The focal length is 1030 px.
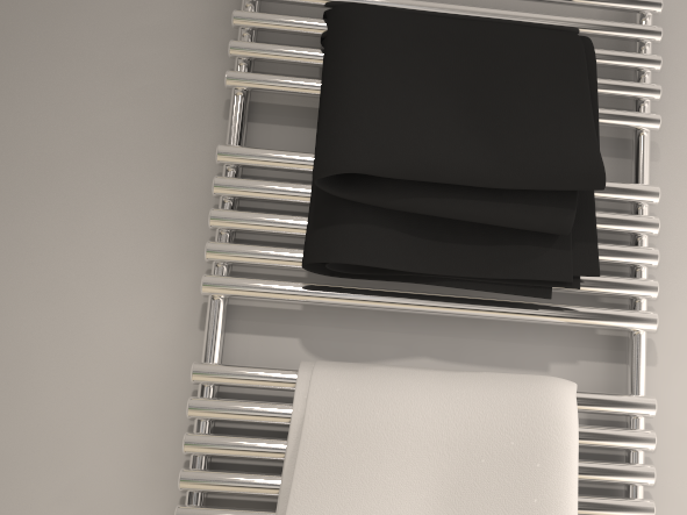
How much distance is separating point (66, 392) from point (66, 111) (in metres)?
0.30

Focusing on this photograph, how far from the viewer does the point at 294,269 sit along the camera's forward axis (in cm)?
106

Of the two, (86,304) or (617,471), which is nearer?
(617,471)

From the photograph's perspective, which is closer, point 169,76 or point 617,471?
point 617,471

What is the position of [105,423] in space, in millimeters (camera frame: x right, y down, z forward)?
(-239, 167, 1060)

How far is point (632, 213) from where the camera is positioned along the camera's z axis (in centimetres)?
110

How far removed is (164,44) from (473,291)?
0.43 metres

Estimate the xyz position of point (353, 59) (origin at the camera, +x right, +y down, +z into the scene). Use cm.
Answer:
(1, -19, 101)

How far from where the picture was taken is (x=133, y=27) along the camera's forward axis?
115cm

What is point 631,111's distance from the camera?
3.77 feet

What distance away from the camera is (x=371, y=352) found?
42.6 inches

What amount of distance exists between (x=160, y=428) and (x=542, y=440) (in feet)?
1.26

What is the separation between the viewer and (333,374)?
1012mm

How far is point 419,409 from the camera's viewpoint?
0.99 meters

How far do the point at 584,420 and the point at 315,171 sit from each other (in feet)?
1.28

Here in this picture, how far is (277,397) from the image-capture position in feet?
3.51

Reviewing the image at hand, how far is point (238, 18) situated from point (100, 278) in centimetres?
31

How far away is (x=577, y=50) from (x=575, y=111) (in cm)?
8

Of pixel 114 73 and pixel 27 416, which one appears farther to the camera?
pixel 114 73

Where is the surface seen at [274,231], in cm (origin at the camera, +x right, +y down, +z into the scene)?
(-7, -3, 107)

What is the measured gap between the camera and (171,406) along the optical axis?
1064 millimetres
